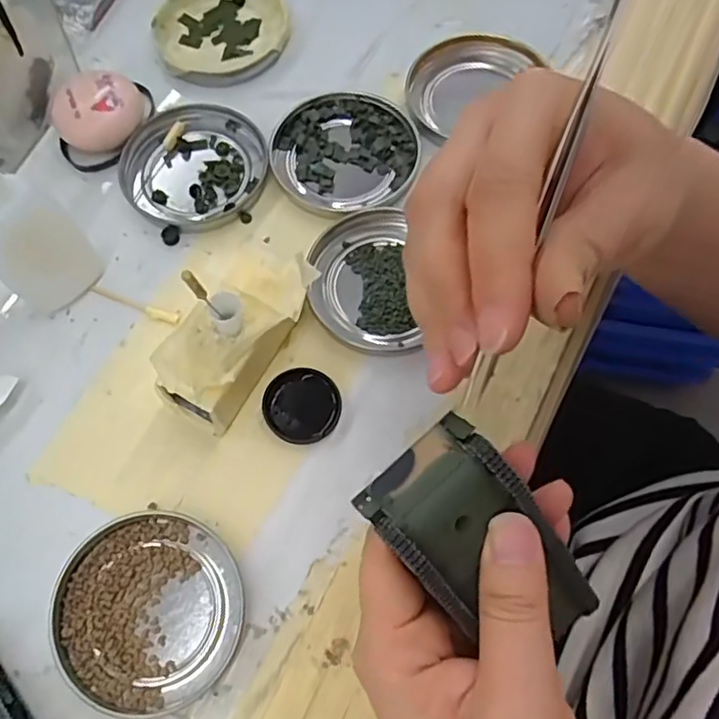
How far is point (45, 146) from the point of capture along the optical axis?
340 mm

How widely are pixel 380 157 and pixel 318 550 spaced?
213 millimetres

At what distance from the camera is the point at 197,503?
0.869 ft

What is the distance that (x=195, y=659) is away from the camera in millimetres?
237

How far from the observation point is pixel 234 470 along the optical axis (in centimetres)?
27.2

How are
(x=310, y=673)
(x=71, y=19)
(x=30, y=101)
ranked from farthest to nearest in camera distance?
(x=71, y=19)
(x=30, y=101)
(x=310, y=673)

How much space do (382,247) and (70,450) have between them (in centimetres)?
18.4

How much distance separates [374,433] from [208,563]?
0.095m

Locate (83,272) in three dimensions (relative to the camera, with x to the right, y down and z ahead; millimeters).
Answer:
(-140, -44, 297)

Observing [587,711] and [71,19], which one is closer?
[587,711]

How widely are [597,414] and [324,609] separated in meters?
0.349

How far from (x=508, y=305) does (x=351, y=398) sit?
0.439 feet

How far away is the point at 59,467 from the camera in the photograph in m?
0.267

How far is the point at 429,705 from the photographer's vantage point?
17.5cm

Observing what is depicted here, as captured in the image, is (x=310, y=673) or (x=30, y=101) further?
(x=30, y=101)

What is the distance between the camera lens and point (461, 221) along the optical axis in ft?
0.584

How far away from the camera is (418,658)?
0.593 feet

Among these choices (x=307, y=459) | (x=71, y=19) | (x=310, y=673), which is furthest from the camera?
(x=71, y=19)

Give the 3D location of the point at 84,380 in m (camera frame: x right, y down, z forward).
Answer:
(-0.135, 0.010, 0.284)

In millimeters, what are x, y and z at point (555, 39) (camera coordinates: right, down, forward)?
(115, -189, 390)

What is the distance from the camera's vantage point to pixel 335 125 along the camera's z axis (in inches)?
13.75

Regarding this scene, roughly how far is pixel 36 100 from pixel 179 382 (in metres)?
0.208

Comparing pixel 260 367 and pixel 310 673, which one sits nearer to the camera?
pixel 310 673
